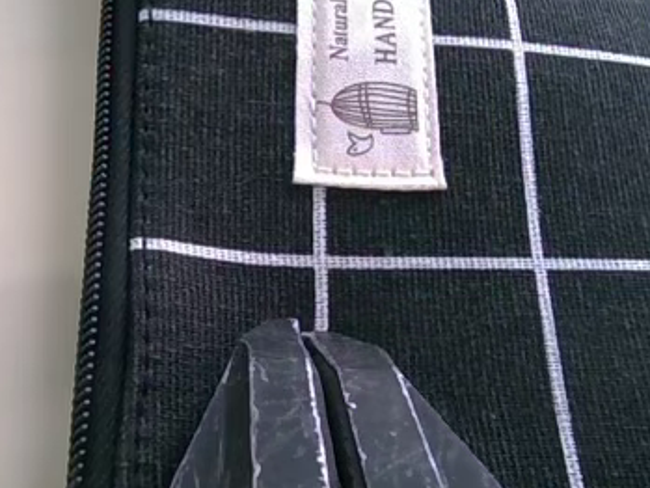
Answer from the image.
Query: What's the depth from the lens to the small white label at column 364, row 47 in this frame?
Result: Roughly 12.4 centimetres
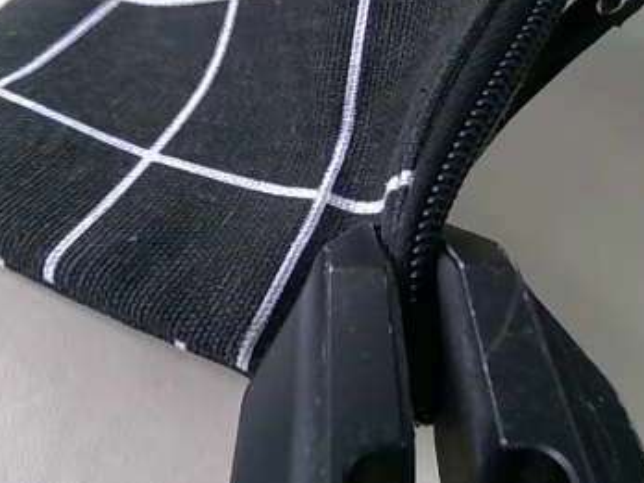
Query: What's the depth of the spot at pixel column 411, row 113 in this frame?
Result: Roughly 10.2 centimetres
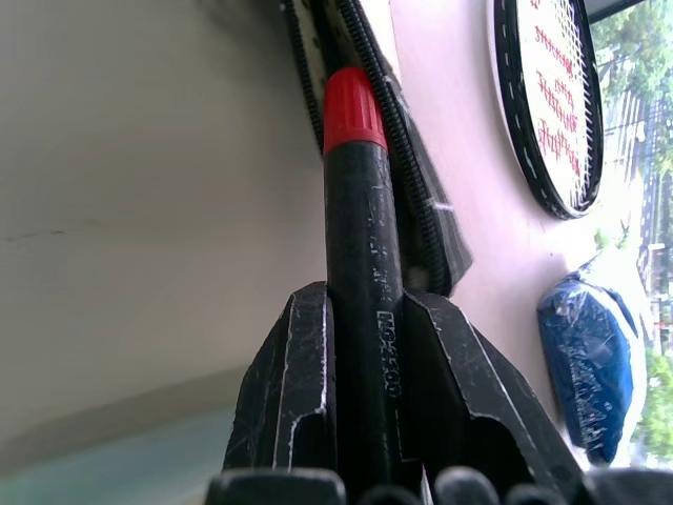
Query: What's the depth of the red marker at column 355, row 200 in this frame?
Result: Roughly 9.5 centimetres
